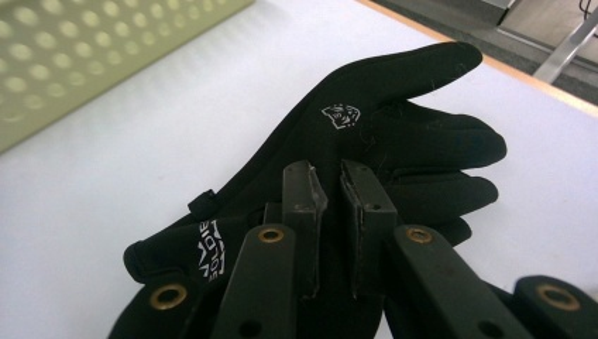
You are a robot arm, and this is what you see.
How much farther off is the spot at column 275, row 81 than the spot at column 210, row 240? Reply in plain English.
From the viewpoint, the spot at column 275, row 81 is farther than the spot at column 210, row 240 by approximately 13.0 centimeters.
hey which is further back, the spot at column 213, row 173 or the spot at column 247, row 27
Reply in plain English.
Of the spot at column 213, row 173 and the spot at column 247, row 27, the one sitting further away is the spot at column 247, row 27.
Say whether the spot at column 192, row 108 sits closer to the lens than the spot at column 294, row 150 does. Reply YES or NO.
NO
